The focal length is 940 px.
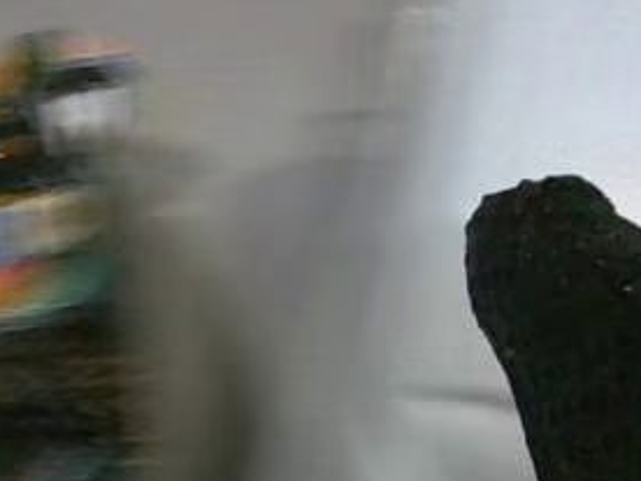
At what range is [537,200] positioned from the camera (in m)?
0.097

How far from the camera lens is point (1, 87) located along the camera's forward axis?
8.97 inches

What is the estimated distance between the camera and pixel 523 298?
98 mm

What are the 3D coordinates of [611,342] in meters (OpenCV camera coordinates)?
(0.023, 0.008, 0.081)

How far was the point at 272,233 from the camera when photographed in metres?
0.224

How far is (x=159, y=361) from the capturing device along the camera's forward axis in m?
0.193

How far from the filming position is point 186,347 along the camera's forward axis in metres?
0.196

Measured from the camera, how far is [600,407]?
3.29 inches

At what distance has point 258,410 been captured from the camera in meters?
0.183

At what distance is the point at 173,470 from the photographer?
0.174 m

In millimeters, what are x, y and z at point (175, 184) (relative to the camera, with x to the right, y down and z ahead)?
(-37, -14, 241)

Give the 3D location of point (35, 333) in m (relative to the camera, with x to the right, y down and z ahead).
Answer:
(-0.053, 0.018, 0.173)
